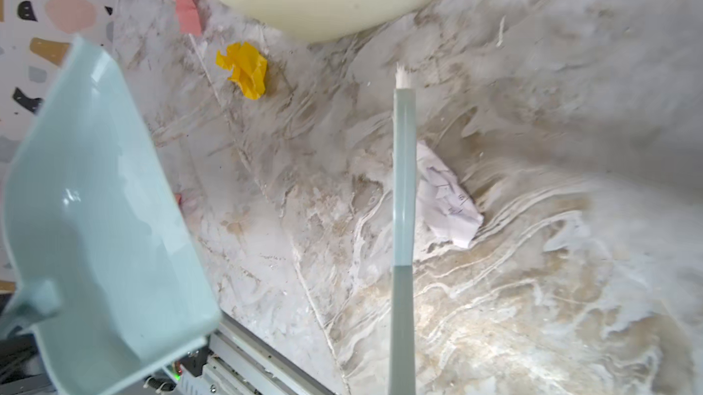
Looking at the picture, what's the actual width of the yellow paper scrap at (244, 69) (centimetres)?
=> Around 4.0cm across.
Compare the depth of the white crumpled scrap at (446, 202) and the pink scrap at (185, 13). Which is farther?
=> The pink scrap, by depth.
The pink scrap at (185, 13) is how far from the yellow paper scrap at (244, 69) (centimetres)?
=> approx 14.7cm
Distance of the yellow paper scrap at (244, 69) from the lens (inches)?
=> About 13.5in.
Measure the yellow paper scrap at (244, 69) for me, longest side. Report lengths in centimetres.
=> I'd guess 5.7cm.
